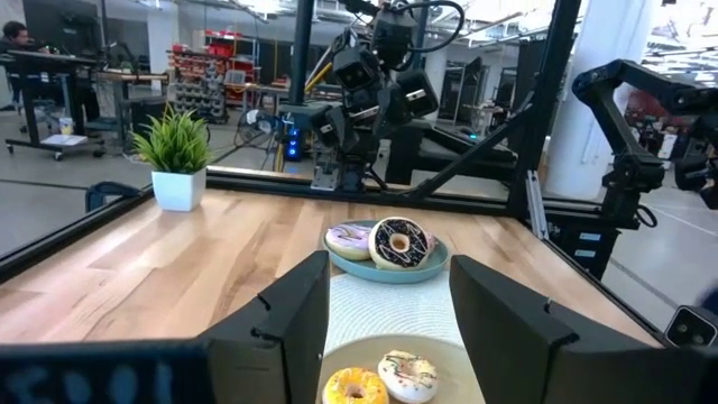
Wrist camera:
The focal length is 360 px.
A robot must accept the correct claim about distance to the camera. Which does it accept: the lilac-white donut located at x=348, y=236 is nearer or the yellow donut located at x=355, y=386 is nearer?
=> the yellow donut is nearer
Suppose the wrist-camera picture is spun 180 degrees. Of the yellow donut located at x=355, y=386 or the lilac-white donut located at x=348, y=236, which ends up closer to the image's bottom?
=> the lilac-white donut
